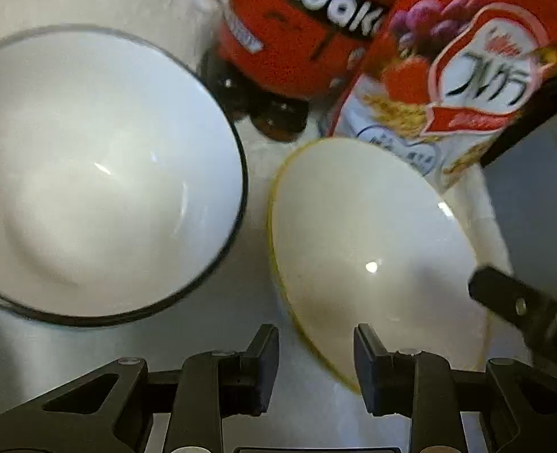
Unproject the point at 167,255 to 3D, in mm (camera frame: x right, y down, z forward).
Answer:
(-54, 14, 201)

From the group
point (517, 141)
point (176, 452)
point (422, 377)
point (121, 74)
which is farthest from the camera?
point (517, 141)

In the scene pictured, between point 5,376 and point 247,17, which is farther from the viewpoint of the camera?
point 247,17

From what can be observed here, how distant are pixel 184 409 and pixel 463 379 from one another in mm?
63

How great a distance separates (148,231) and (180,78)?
0.082 m

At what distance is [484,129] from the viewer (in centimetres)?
28.1

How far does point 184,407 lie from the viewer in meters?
0.075

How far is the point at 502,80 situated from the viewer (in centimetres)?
26.5

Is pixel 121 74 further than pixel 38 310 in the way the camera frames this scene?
Yes

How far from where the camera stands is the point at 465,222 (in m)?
0.361

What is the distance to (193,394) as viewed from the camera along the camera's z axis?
0.262ft

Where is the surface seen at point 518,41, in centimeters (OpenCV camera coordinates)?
(16.3, -12.9, 23.9)

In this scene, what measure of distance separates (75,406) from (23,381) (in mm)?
113

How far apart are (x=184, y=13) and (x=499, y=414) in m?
0.315

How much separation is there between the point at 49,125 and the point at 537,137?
38.2 centimetres

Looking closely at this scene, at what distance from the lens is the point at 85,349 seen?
0.583 feet

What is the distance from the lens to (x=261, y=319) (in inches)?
9.18

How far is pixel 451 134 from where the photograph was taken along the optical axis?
0.261m

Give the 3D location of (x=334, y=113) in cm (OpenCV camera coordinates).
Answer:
(3.7, -7.6, 27.6)

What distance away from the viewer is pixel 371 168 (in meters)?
0.247

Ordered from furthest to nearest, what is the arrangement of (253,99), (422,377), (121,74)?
(253,99) > (121,74) > (422,377)

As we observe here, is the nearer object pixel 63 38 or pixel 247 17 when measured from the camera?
pixel 63 38

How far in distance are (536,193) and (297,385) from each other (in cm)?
26.5
